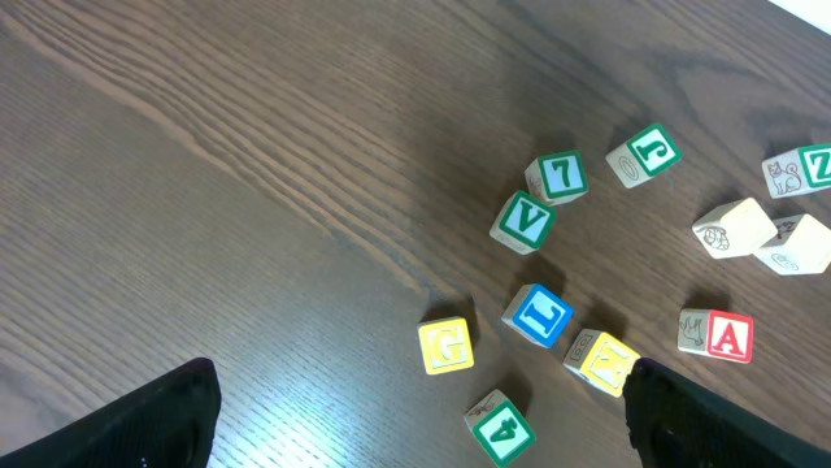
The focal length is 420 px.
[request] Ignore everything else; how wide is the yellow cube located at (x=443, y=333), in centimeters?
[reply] 3.0 cm.
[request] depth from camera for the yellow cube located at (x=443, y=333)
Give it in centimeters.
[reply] 26.3 cm.
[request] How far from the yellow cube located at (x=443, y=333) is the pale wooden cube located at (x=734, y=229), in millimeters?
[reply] 207 mm.
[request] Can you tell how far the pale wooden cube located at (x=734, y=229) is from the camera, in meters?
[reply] 0.280 m.
